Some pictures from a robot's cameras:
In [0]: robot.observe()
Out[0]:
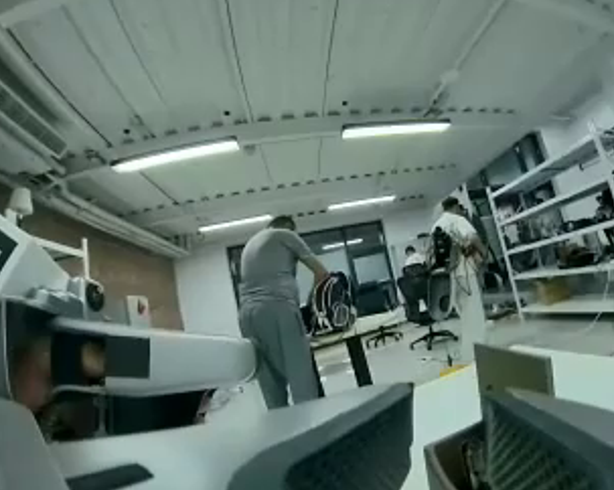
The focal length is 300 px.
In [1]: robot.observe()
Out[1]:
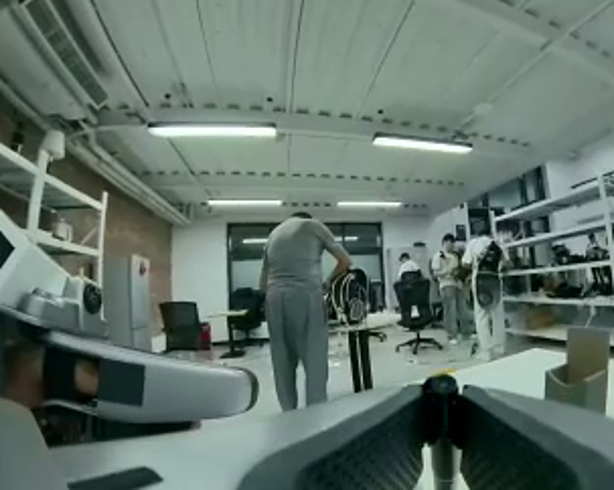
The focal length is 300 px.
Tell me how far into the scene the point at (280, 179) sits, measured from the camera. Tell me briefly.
Somewhere near 17.6 feet.
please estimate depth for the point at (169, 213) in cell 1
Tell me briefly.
Depth: 19.8 feet.
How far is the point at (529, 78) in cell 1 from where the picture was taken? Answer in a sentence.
It's 7.0 feet away.
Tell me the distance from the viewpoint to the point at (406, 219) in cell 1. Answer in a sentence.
It's roughly 17.9 feet from the lens.
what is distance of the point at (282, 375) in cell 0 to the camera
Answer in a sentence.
I'd say 6.5 feet.
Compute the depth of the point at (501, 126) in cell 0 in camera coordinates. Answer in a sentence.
It's about 10.6 feet away.
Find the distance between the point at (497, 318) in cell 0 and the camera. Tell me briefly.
Approximately 12.4 feet.
